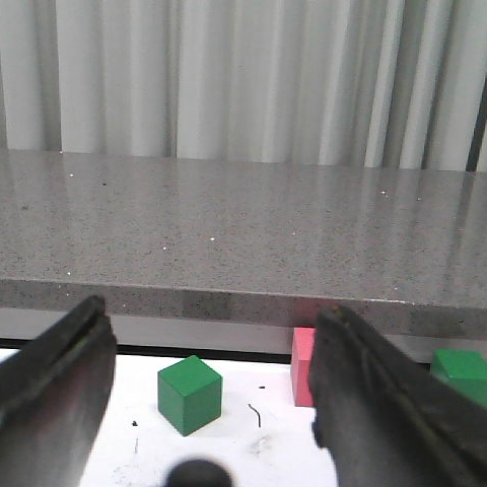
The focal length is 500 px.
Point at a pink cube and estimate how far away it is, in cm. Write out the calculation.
Pixel: (303, 335)
Edge pixels: (301, 405), (303, 328)
Span in the image = sqrt((303 - 301)^2 + (405 - 328)^2) = 77 px
Real span: about 8.1 cm
Distance = focal length * real span / span in the image = 500 * 8.1 / 77 = 52.6 cm
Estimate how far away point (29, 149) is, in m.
1.210
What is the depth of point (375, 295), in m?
0.578
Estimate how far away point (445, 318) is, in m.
0.569
